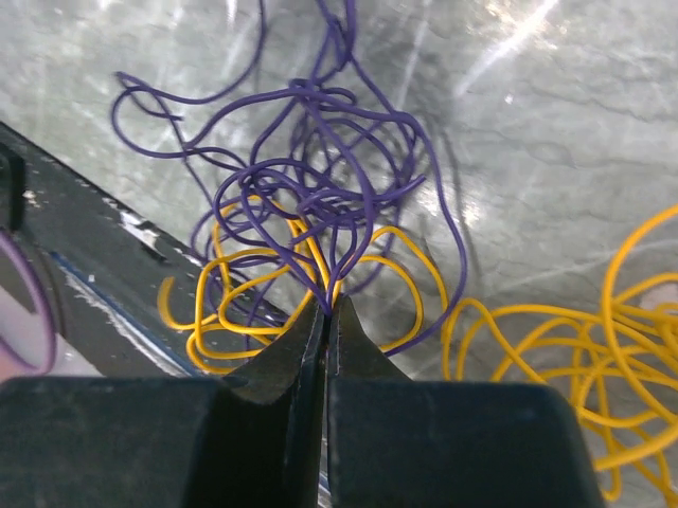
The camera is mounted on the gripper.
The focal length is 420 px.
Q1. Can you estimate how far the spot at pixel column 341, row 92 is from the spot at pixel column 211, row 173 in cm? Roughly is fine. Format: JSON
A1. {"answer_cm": 7}

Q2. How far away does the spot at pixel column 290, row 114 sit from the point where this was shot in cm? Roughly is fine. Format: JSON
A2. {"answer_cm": 16}

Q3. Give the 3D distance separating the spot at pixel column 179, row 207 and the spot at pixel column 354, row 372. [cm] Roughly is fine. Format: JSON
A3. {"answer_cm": 15}

